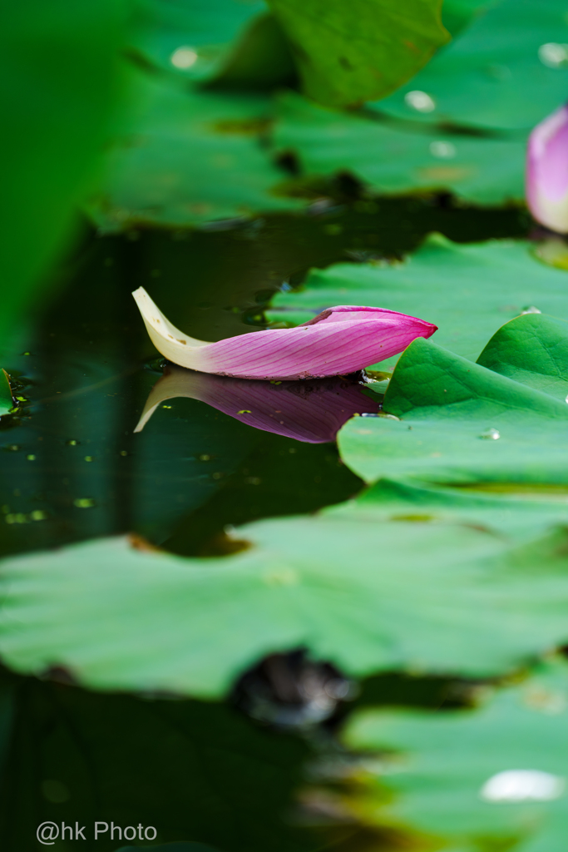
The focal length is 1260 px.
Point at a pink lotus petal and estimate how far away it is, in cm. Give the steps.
Pixel: (291, 346)
Opposite edges: (155, 346), (434, 330)
Span in the image = sqrt((434 - 155)^2 + (346 - 330)^2) = 279 px
True span ≈ 10.0 cm
Depth = focal length * true span / span in the image = 1260 * 10.0 / 279 = 45.2 cm
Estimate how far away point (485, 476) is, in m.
0.370
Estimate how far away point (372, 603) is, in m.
0.317
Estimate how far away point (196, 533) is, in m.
0.370
